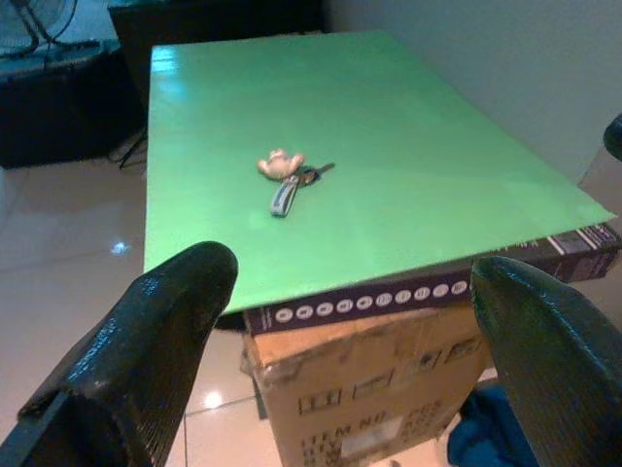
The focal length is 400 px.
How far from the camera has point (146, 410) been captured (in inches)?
2.48

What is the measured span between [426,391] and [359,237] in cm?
29.0

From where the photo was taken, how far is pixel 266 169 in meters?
0.432

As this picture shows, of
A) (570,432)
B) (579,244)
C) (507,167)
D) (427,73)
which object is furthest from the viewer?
(427,73)

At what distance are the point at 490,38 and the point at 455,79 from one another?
92 mm

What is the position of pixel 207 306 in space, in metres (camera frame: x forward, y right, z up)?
(0.087, -0.024, -0.016)

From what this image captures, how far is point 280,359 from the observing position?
348 millimetres

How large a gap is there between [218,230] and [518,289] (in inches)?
13.10

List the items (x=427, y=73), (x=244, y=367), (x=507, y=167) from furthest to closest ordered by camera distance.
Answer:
(x=244, y=367) → (x=427, y=73) → (x=507, y=167)

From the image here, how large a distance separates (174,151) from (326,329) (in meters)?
0.288

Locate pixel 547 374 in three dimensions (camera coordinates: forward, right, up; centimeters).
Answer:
(7.1, 4.1, -2.5)

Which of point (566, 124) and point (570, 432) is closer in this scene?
point (570, 432)

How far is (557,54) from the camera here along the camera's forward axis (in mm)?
416

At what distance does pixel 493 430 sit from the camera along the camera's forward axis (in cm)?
72.3

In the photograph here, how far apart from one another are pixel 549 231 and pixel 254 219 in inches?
11.32

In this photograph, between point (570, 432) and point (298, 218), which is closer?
point (570, 432)

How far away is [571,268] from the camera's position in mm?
377

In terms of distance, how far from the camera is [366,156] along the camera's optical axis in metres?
0.473

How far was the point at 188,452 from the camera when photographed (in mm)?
762

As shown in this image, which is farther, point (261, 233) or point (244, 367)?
point (244, 367)

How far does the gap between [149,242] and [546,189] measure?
0.417 meters

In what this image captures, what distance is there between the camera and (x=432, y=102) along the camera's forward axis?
571mm

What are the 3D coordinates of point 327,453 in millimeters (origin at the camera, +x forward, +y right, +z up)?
(600, 18, -329)
